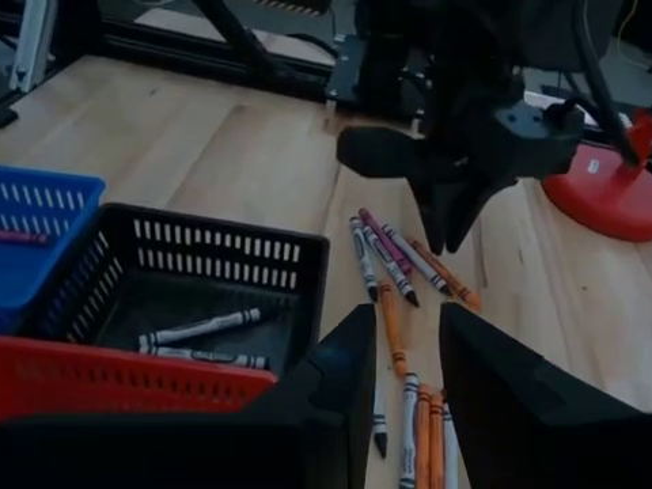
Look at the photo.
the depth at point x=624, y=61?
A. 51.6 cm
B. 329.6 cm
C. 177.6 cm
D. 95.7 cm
B
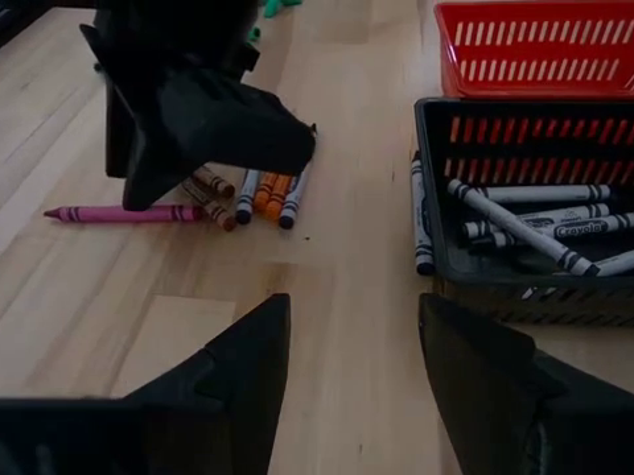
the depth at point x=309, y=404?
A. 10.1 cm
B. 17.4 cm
B
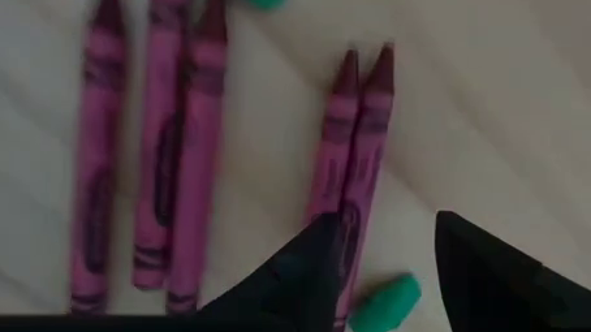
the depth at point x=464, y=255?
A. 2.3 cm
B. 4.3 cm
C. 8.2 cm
C
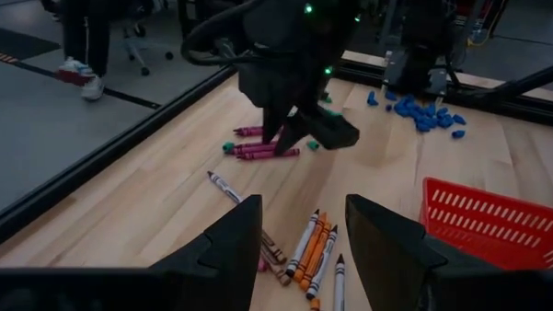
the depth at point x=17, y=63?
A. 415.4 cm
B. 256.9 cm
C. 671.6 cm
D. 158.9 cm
B
